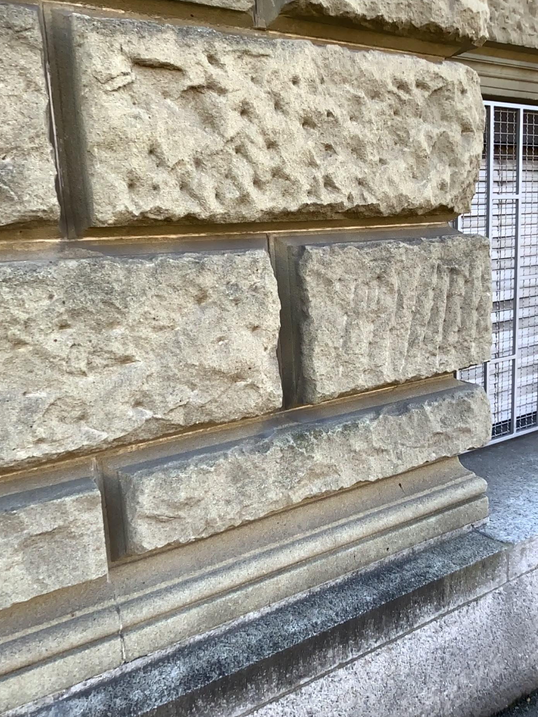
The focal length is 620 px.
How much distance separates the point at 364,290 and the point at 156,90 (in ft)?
2.46

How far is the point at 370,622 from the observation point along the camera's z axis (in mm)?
1735

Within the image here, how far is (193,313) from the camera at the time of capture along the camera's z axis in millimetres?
1451

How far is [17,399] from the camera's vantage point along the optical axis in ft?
4.16

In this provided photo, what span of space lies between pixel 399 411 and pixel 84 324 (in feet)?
3.23

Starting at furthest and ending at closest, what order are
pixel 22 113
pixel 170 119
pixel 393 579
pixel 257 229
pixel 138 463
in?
pixel 393 579 → pixel 257 229 → pixel 138 463 → pixel 170 119 → pixel 22 113

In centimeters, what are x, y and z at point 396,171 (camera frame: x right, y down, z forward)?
(36, -53, 174)

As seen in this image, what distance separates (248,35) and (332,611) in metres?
1.51

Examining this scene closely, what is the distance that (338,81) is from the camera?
1.60 m

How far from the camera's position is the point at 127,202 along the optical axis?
135 cm

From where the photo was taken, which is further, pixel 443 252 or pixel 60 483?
pixel 443 252

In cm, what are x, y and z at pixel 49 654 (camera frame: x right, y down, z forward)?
(-49, 67, 140)

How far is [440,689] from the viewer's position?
1.94 metres

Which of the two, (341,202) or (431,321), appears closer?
(341,202)

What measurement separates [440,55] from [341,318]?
900 mm

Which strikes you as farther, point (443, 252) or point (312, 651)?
point (443, 252)

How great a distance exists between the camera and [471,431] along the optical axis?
6.61ft

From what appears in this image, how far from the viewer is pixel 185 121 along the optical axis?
1.39m

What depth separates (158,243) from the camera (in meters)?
1.46

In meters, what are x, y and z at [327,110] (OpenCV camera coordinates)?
(0.15, -0.64, 1.59)

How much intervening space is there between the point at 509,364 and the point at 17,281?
8.08 ft

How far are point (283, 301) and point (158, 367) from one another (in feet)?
1.25

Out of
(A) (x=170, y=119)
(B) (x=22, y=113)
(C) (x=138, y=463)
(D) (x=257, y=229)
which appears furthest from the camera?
(D) (x=257, y=229)
